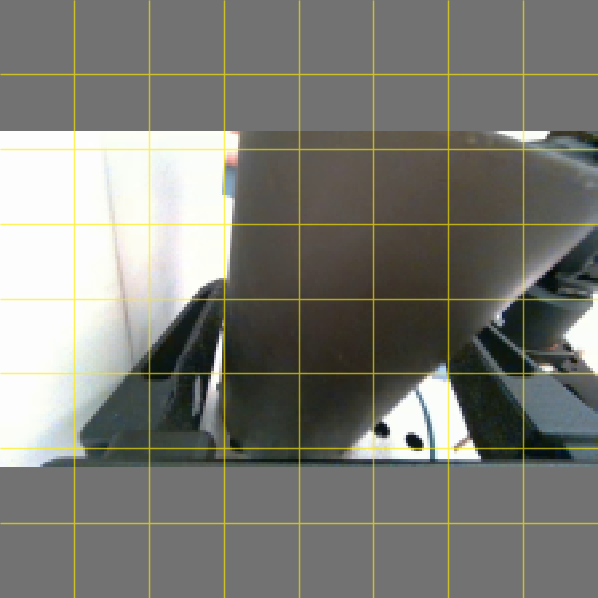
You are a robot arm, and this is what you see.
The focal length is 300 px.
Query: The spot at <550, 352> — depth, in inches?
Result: 13.7
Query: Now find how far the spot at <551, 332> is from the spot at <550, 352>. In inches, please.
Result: 1.4
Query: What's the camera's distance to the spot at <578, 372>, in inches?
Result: 14.0
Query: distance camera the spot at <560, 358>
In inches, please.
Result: 13.7
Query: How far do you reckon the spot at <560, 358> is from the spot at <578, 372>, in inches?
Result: 1.3
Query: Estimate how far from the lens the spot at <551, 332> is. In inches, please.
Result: 12.9
